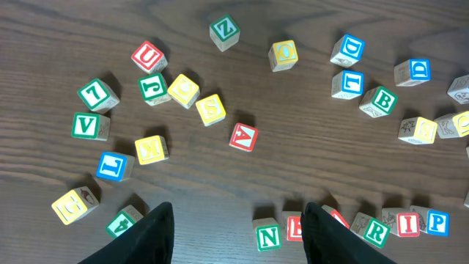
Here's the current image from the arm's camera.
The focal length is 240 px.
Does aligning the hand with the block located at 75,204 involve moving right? No
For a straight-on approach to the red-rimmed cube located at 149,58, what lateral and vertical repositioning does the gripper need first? 109 mm to the left, 24 mm up
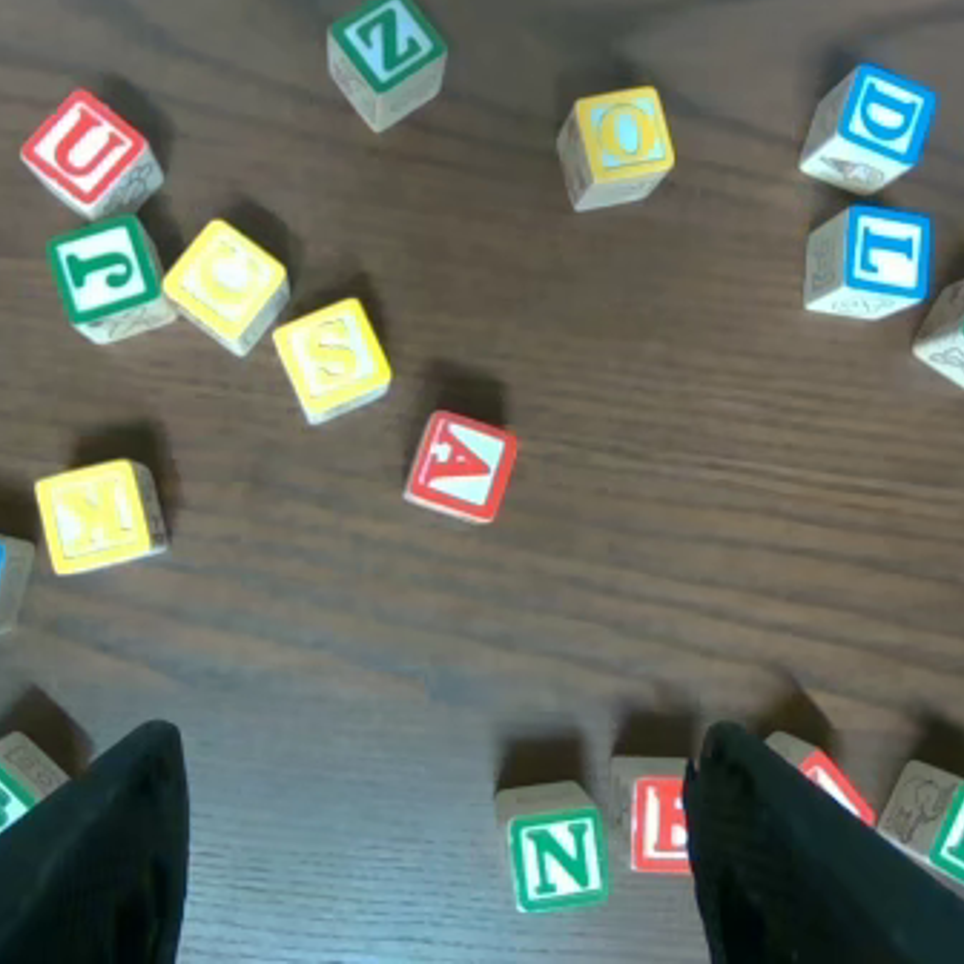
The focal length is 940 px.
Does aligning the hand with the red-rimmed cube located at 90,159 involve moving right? No
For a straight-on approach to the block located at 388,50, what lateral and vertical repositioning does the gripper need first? 14 mm to the left, 55 mm up
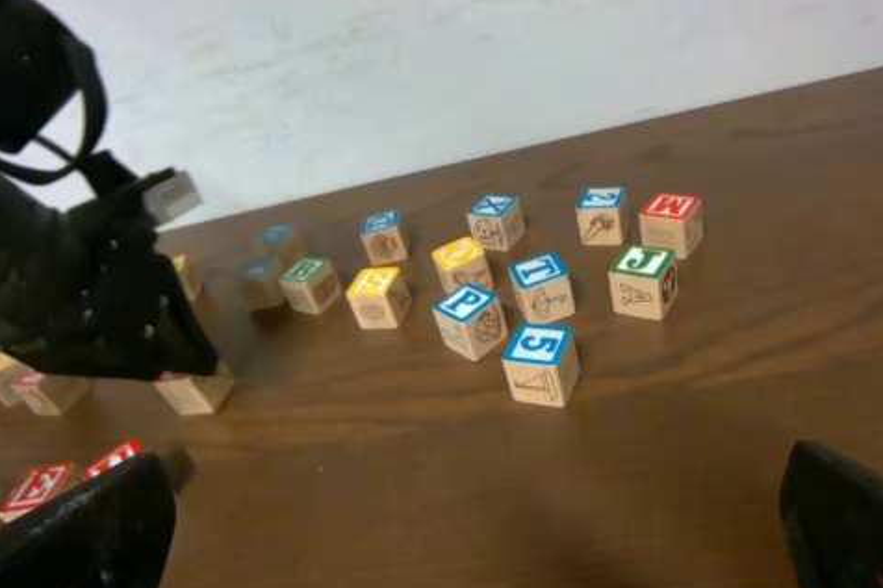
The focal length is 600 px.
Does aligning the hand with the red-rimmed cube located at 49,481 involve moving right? No
